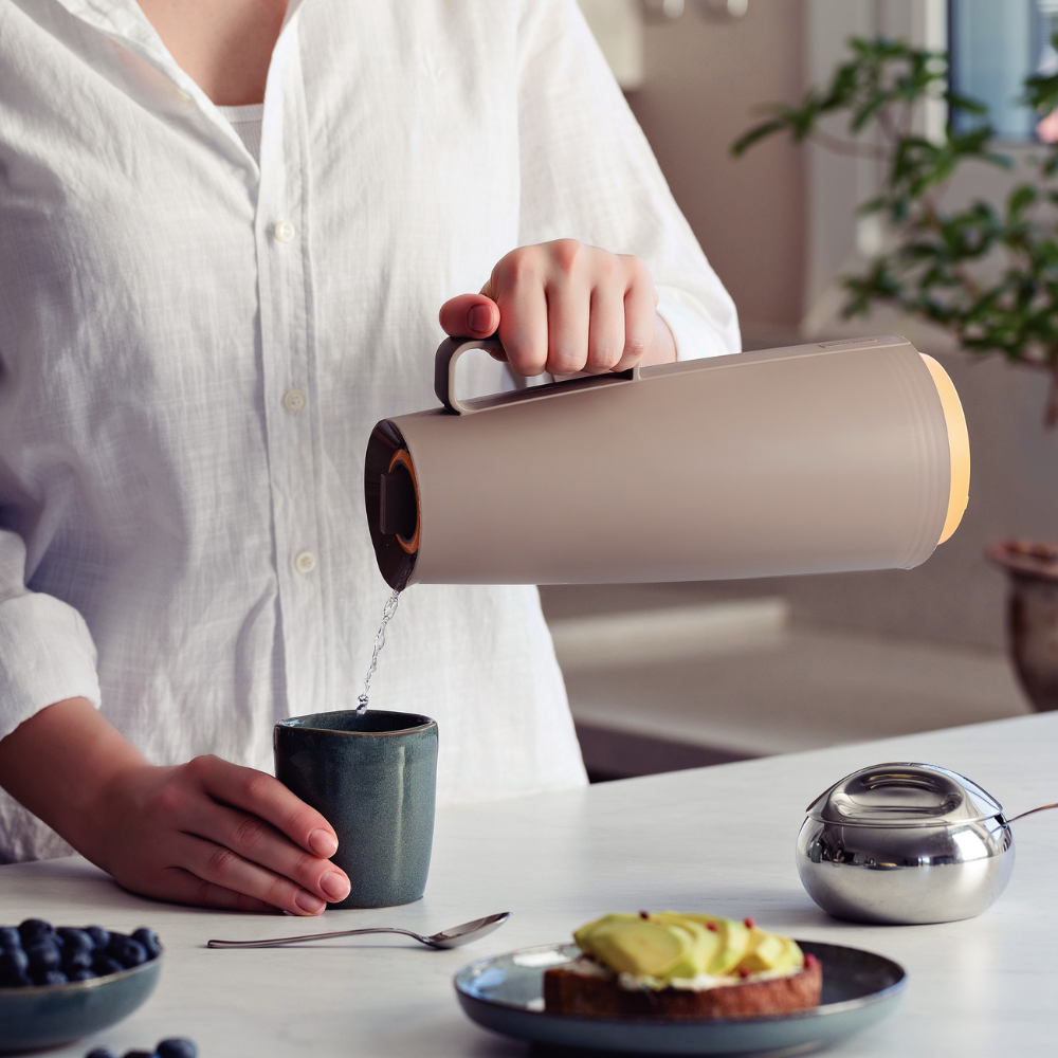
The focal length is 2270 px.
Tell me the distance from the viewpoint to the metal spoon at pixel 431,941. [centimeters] The camera is 103.1 centimeters from the metal spoon at pixel 431,941.
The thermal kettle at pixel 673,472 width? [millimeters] The thermal kettle at pixel 673,472: about 106 millimeters.
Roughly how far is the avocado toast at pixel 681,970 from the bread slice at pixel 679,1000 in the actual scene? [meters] They're about 0.012 meters apart.
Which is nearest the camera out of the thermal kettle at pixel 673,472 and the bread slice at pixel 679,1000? That's the bread slice.
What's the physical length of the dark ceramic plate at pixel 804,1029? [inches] Around 6.5 inches long.
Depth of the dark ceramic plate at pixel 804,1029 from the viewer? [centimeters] Close to 85.9 centimeters.
